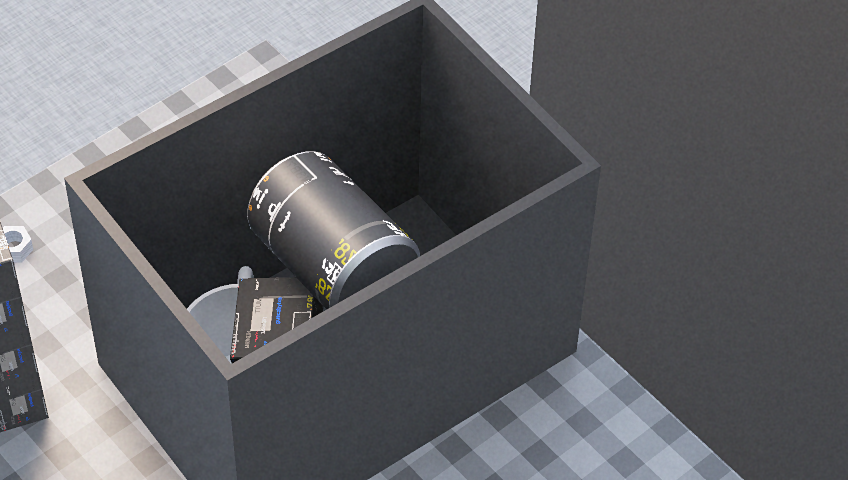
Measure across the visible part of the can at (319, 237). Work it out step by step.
True size ≈ 7.2 cm
Endpoints: (289, 268), (364, 192)
Apparent size = √((364 − 289)² + (268 − 192)²) = 107 px
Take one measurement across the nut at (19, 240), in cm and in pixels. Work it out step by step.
True size ≈ 2.8 cm
Endpoints: (14, 226), (25, 258)
Apparent size = √((25 − 14)² + (258 − 226)²) = 34 px
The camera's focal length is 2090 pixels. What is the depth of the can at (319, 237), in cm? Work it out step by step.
Distance = focal length × true size ÷ apparent size = 2090 × 7.2 ÷ 107 = 140.6 cm
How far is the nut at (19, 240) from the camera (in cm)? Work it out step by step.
Distance = focal length × true size ÷ apparent size = 2090 × 2.8 ÷ 34 = 172.1 cm
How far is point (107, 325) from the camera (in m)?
1.492
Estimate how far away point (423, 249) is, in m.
1.641
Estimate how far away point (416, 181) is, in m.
1.660
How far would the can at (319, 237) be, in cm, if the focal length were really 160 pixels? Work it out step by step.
Distance = focal length × true size ÷ apparent size = 160 × 7.2 ÷ 107 = 10.8 cm
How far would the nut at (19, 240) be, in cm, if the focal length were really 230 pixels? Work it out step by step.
Distance = focal length × true size ÷ apparent size = 230 × 2.8 ÷ 34 = 18.9 cm
